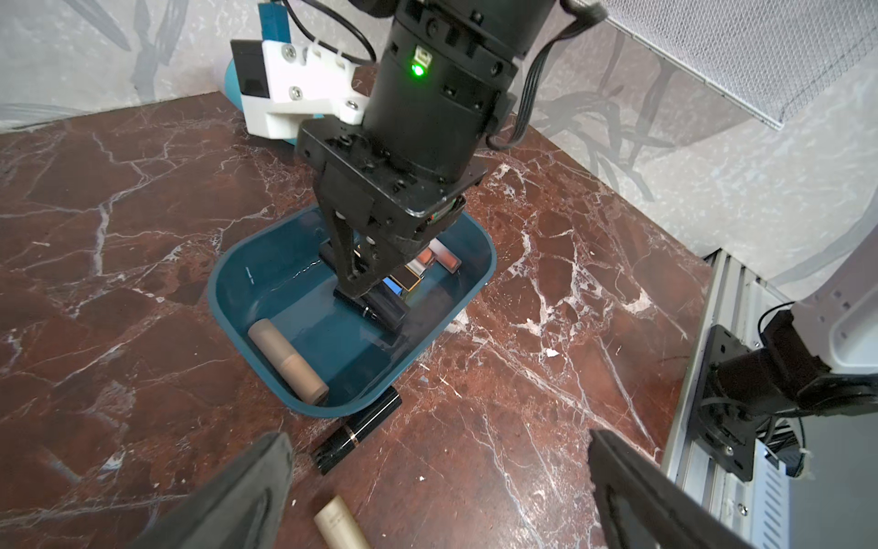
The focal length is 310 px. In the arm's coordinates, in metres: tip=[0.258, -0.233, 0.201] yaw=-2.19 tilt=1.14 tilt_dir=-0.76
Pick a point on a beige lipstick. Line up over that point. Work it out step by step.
Beige lipstick: pixel (339, 522)
Where the gripper would land: (369, 493)
Offset right in the picture ≈ -0.020 m
Offset up in the picture ≈ -0.017 m
Picture right, in the arm's axes = (cos(yaw), sin(yaw)) = (cos(-2.19), sin(-2.19)) = (-0.580, -0.814)
Picture up, in the arm's axes = (-sin(yaw), cos(yaw)) = (0.814, -0.580)
Move = offset right × picture right + offset up × picture up = -0.020 × (-0.580, -0.814) + (-0.017) × (0.814, -0.580) = (-0.002, 0.026) m
Goal = tip + move = (0.258, -0.233) + (-0.002, 0.026) = (0.256, -0.207) m
Distance to move = √((-0.002)² + 0.026²) = 0.026 m
Lined up to begin with (within 0.02 m)? 0.026 ≥ 0.02, so no
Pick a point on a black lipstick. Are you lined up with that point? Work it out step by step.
Black lipstick: pixel (356, 435)
Where the gripper would land: (369, 493)
Offset right in the picture ≈ -0.016 m
Offset up in the picture ≈ 0.035 m
Picture right, in the arm's axes = (cos(yaw), sin(yaw)) = (cos(-2.19), sin(-2.19)) = (-0.580, -0.814)
Picture up, in the arm's axes = (-sin(yaw), cos(yaw)) = (0.814, -0.580)
Move = offset right × picture right + offset up × picture up = -0.016 × (-0.580, -0.814) + 0.035 × (0.814, -0.580) = (0.038, -0.007) m
Goal = tip + move = (0.258, -0.233) + (0.038, -0.007) = (0.296, -0.240) m
Distance to move = √(0.038² + (-0.007)²) = 0.039 m
Lined up (within 0.02 m)? 0.039 ≥ 0.02, so no
